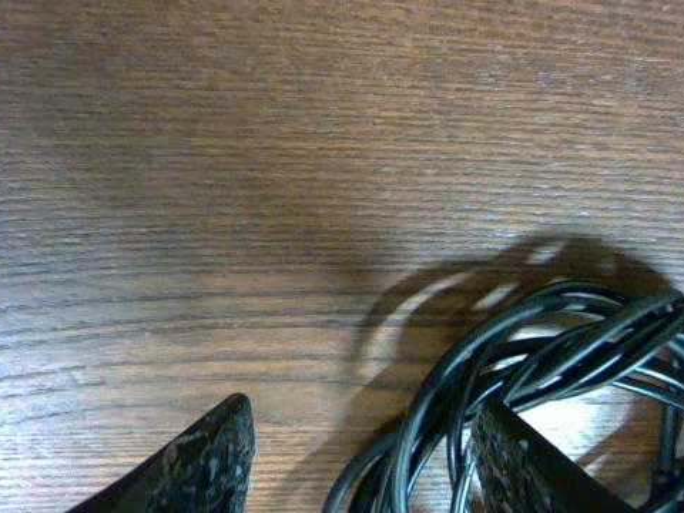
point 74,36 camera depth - 10.1 centimeters.
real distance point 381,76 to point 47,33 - 7.1 centimeters.
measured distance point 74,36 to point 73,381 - 8.0 centimeters.
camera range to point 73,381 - 11.9 centimeters.
